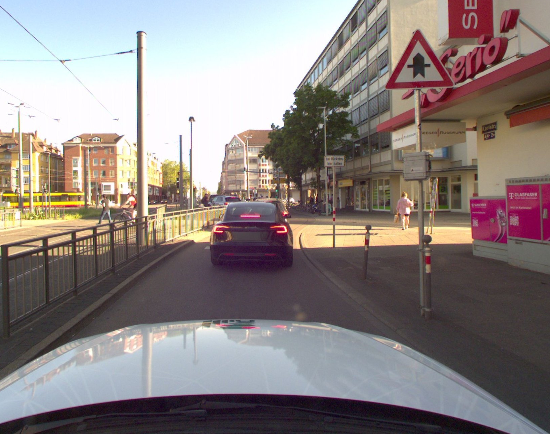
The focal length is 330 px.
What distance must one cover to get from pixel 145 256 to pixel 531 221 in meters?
7.93

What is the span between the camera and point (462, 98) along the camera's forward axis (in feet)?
22.7

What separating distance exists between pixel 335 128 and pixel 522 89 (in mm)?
22048

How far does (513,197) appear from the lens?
7286mm

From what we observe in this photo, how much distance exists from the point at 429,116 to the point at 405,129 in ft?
2.51

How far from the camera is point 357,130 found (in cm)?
2780

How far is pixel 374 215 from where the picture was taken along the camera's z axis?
2537 centimetres

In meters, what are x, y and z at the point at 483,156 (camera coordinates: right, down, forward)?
(4.84, -1.45, 8.61)

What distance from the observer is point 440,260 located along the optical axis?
795 centimetres

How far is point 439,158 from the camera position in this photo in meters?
27.4

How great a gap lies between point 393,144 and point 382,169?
20.0 meters

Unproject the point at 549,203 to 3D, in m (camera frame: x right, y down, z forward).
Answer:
(4.73, -0.27, 6.60)

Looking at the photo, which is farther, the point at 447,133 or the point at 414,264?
the point at 447,133

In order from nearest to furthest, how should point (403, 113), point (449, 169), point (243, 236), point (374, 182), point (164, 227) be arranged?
point (243, 236) < point (403, 113) < point (164, 227) < point (449, 169) < point (374, 182)

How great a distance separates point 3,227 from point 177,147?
15.6 metres

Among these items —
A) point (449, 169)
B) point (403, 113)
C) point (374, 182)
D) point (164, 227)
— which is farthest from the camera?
point (374, 182)

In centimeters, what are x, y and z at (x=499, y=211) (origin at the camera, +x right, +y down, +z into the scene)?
(464, -15, 779)

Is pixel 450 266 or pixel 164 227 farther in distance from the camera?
pixel 164 227

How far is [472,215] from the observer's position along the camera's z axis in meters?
8.52

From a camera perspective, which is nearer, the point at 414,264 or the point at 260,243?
the point at 260,243

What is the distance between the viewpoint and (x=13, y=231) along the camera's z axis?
42.8 feet

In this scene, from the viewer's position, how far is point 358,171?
1316 inches

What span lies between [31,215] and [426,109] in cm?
2353
